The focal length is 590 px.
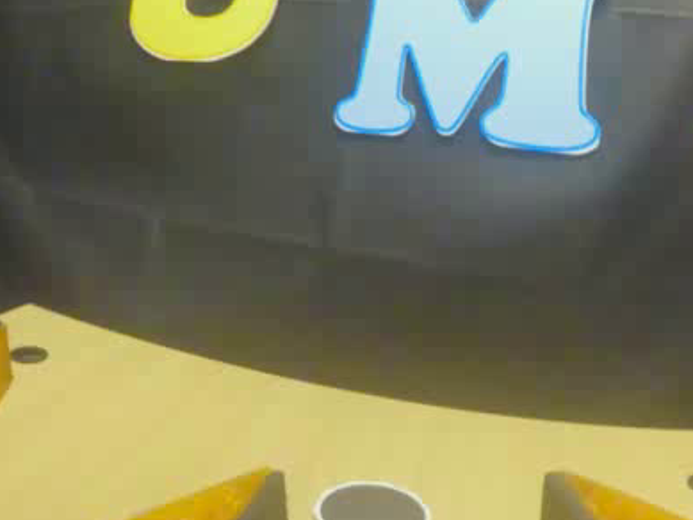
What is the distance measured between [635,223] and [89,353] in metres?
0.78

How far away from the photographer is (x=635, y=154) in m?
0.69

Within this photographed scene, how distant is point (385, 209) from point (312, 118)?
0.19 meters

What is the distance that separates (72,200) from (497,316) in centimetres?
78.7

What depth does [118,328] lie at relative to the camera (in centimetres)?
99.6

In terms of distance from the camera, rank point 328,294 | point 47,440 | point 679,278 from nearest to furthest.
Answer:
point 47,440 < point 679,278 < point 328,294

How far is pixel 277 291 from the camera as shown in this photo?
890 mm

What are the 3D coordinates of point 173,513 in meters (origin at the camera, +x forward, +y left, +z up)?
(0.123, 0.043, -0.069)

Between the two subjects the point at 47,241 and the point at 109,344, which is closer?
the point at 109,344

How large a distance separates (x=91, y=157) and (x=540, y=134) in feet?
2.53

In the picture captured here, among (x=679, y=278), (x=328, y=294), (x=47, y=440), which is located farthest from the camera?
(x=328, y=294)

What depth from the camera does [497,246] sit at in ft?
2.53

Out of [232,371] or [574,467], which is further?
[232,371]

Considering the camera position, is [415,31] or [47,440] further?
[415,31]

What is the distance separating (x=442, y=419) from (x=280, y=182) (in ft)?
1.49

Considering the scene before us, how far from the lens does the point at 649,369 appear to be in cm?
72.9

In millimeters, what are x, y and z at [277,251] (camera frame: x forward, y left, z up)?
(880, 107, 13)

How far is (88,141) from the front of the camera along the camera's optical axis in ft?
3.17

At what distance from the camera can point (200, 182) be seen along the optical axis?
908 millimetres

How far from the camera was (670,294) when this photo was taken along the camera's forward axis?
704mm

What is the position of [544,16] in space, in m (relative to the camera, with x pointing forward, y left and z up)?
(0.703, -0.269, 0.385)

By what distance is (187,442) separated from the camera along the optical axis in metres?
0.58

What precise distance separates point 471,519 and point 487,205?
46.6cm
